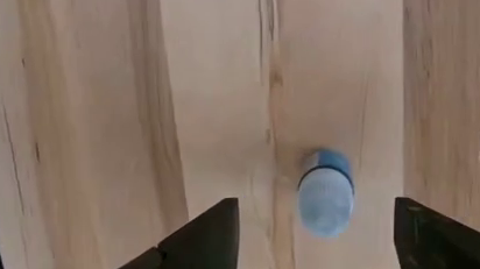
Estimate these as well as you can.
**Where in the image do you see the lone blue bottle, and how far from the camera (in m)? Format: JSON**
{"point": [324, 190], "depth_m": 0.114}

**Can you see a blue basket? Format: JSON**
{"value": false}

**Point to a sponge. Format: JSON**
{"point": null}

